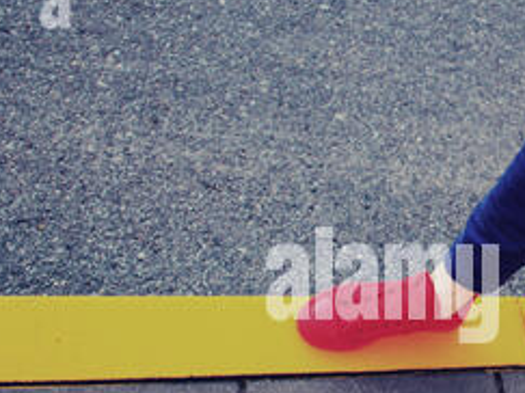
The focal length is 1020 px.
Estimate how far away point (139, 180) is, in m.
1.667
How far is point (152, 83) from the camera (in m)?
1.762
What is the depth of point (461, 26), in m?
2.049
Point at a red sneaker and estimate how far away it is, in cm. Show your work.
Pixel: (370, 314)
Edge pixels: (299, 322), (467, 307)
Size in the image = √((467 - 299)² + (322 - 307)²) = 169 px
Actual size ≈ 25.8 cm
Depth = focal length · actual size / size in the image = 1020 · 25.8 / 169 = 155.7 cm
